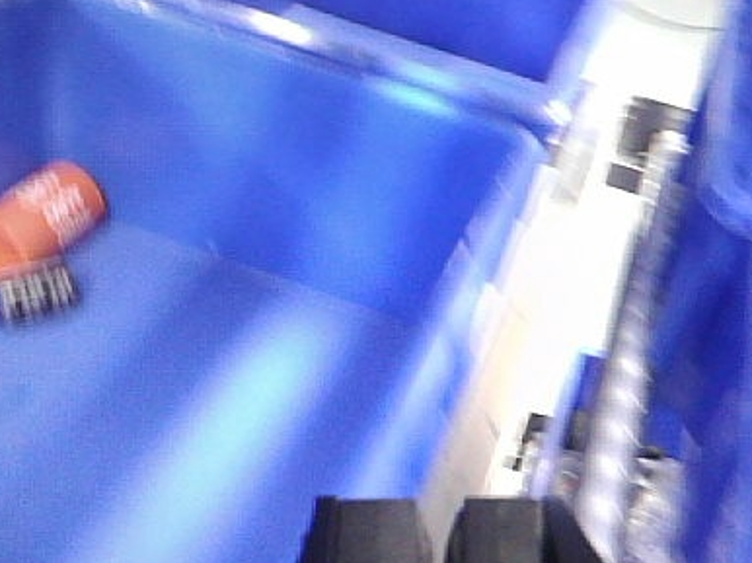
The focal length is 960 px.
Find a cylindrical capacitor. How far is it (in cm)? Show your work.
Location: (36, 217)
Edges: (10, 190), (55, 256)
Size in pixels = √((55 - 10)² + (256 - 190)²) = 80 px
Actual size ≈ 4.5 cm
Distance = focal length · actual size / size in pixels = 960 · 4.5 / 80 = 54.0 cm
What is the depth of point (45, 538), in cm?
45.2
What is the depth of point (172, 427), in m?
0.512
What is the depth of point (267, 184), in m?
0.590
